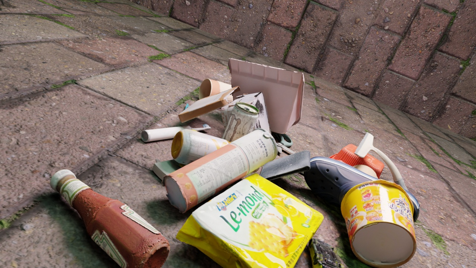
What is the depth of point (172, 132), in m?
0.814
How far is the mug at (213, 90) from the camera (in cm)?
114.7
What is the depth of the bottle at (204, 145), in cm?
69.4
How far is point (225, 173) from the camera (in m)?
0.578
